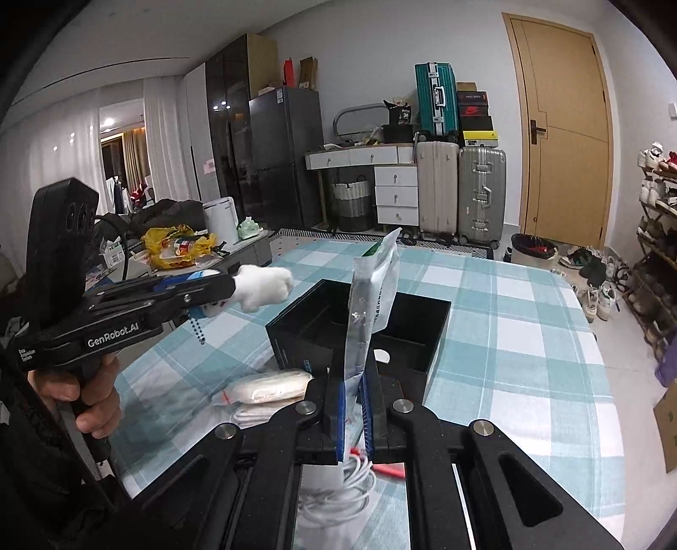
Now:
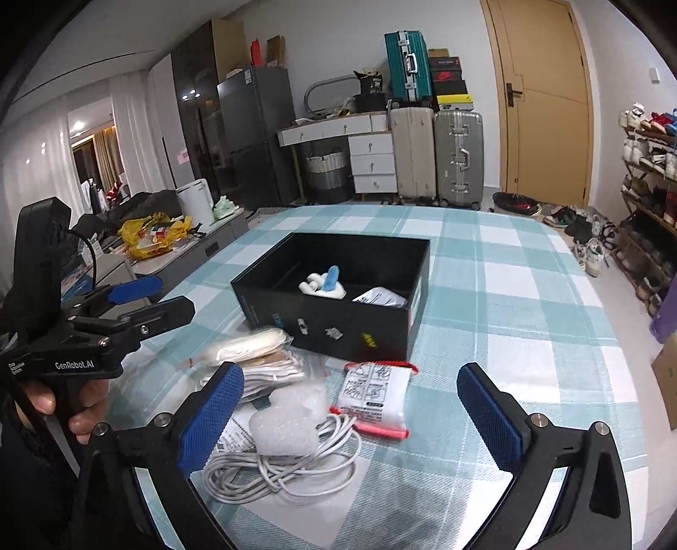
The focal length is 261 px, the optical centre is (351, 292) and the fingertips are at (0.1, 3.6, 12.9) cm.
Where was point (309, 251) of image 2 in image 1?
[338, 298]
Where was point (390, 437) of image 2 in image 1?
[400, 476]
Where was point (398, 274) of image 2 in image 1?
[420, 333]
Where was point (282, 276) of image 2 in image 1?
[311, 319]
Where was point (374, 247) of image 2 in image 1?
[399, 303]
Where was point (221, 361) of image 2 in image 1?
[256, 399]
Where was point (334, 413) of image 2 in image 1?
[355, 453]
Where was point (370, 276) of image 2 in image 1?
[393, 328]
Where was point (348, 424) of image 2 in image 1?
[368, 465]
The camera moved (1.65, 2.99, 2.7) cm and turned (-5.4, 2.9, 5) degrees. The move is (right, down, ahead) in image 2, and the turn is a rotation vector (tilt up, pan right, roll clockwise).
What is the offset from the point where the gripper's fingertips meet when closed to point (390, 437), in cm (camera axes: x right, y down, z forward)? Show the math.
Same point in image 1: (400, 476)
Lens distortion: too large to triangulate
Estimated depth ≈ 16.3 cm
Right of the camera ≈ 2.8 cm
Down from the camera ≈ 10.3 cm
From the fingertips = (right, down, depth) - fingertips = (2.8, 10.3, 16.3) - (0.1, 3.6, 12.9) = (2.7, 6.7, 3.4) cm
Between the fingers? no
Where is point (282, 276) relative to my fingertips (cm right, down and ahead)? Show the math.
Same point in image 1: (311, 319)
Lens distortion: too large to triangulate
Estimated depth ≈ 31.6 cm
Right of the camera ≈ -8.6 cm
Down from the camera ≈ -2.1 cm
From the fingertips = (right, down, depth) - fingertips = (-8.6, -2.1, 31.6) - (0.1, 3.6, 12.9) = (-8.7, -5.7, 18.7) cm
Between the fingers? no
